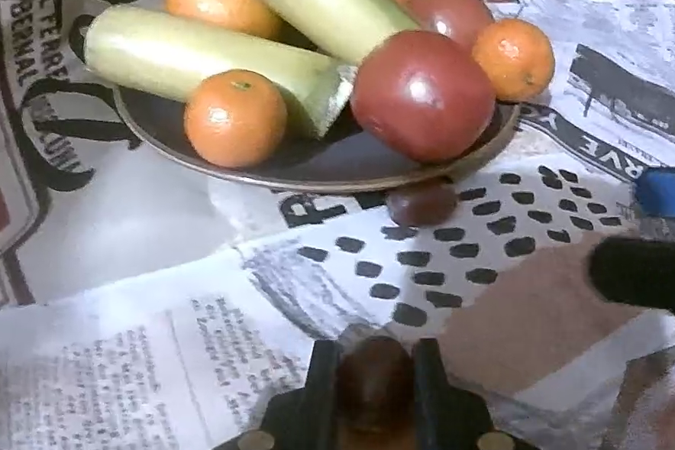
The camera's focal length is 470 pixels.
Question: Swiping on a touchscreen showing this image from the small orange at [235, 115] straight over to the small dark brown fruit at [376, 374], would the swipe go left or right?
Answer: Right.

Question: Were the wrist camera rolled upside down about its lens axis, would the small dark reddish-brown round fruit at [422, 95] show up to the left or right of the small orange at [235, 115]?
Answer: Left.

